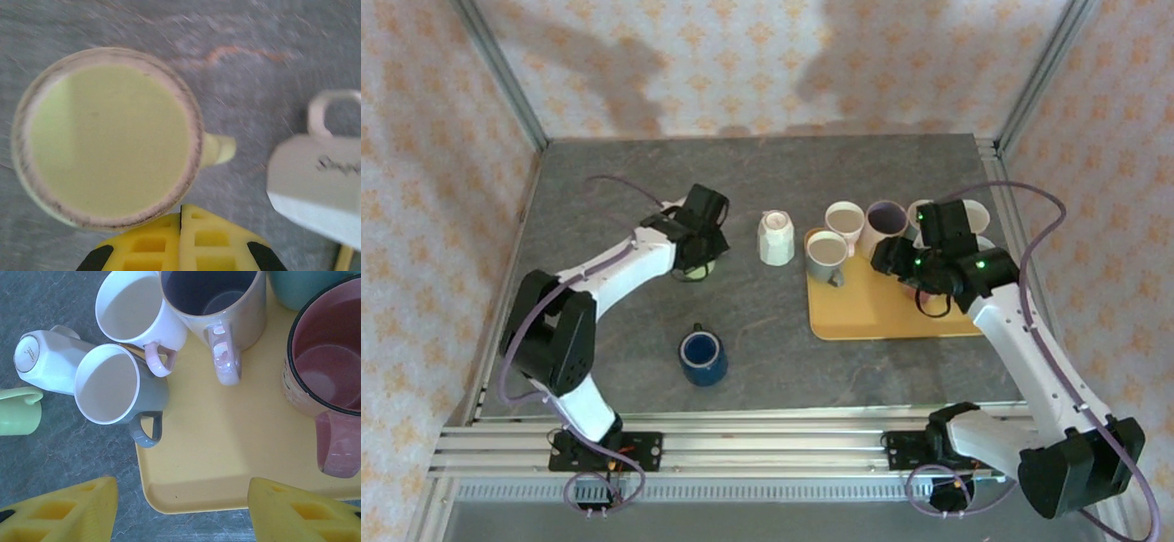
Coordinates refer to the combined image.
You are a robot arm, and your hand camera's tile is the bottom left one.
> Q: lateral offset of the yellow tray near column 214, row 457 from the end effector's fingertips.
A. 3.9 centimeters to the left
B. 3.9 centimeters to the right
B.
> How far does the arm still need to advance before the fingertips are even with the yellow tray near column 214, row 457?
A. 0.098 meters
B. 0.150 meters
B.
